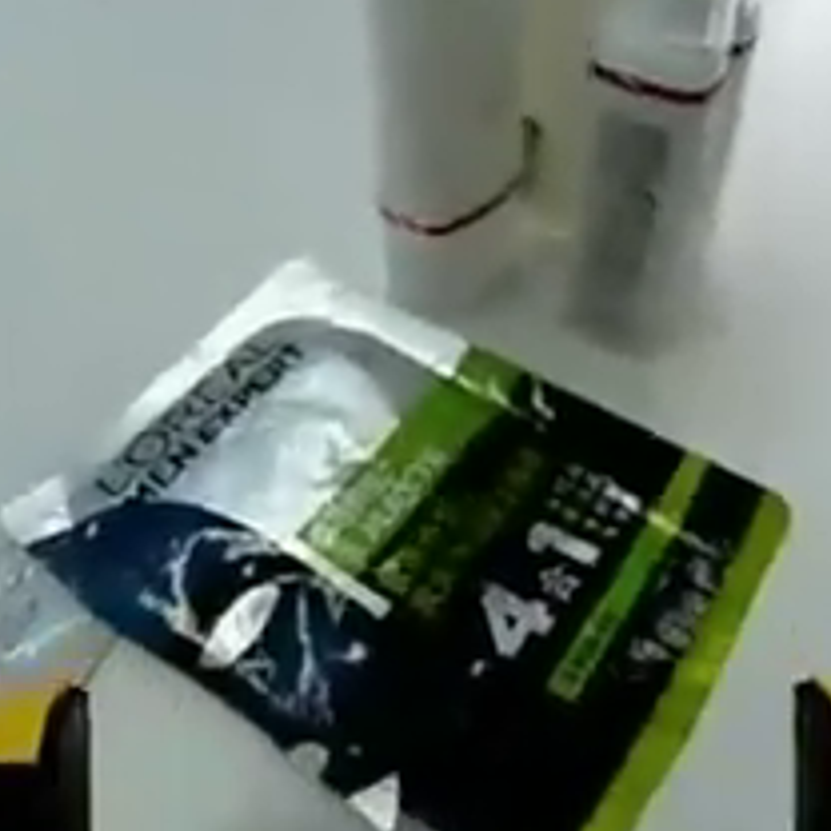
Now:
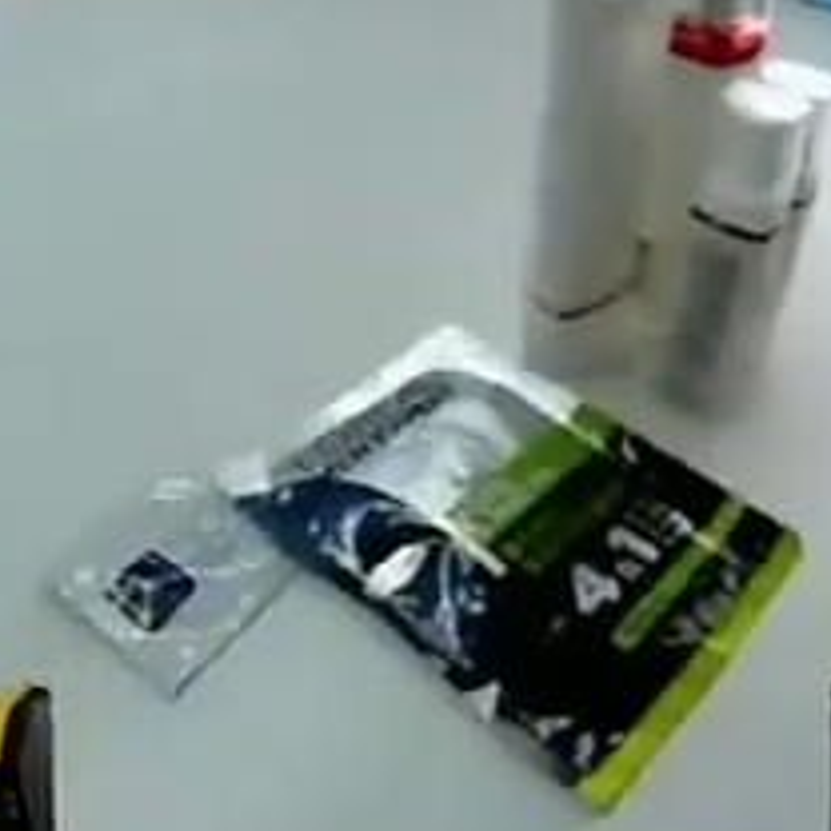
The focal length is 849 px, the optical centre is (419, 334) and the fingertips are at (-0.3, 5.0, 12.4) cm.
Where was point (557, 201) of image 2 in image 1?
[410, 76]
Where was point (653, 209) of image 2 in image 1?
[540, 75]
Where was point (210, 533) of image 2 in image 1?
[4, 596]
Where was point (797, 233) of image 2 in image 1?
[738, 89]
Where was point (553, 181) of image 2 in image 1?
[402, 49]
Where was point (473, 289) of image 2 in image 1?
[323, 212]
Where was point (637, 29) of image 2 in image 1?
out of view
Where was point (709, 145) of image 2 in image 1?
out of view
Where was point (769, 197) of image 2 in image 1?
[700, 40]
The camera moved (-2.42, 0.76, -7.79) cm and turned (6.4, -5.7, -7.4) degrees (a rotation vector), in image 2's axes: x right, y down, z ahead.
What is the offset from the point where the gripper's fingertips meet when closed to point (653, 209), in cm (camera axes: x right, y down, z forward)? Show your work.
Match in image 1: (540, 75)
Lens distortion: too large to triangulate
Estimated depth ≈ 28.2 cm
Right of the camera ≈ 8.0 cm
Down from the camera ≈ -4.3 cm
From the fingertips = (right, down, depth) - fingertips = (8.0, -4.3, 28.2) - (-0.3, 5.0, 12.4) = (8.3, -9.3, 15.8) cm
Between the fingers? no
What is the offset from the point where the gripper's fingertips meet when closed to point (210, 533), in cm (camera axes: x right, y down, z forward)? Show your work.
Match in image 1: (4, 596)
Lens distortion: too large to triangulate
Estimated depth ≈ 26.0 cm
Right of the camera ≈ -6.6 cm
Down from the camera ≈ 6.4 cm
From the fingertips = (right, down, depth) - fingertips = (-6.6, 6.4, 26.0) - (-0.3, 5.0, 12.4) = (-6.3, 1.4, 13.6) cm
Between the fingers? no
